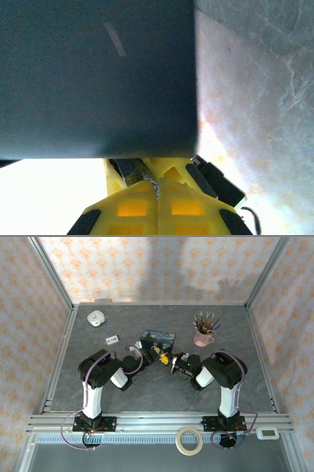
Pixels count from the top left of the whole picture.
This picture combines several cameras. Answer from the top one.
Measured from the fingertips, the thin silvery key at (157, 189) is 0.5 inches away.
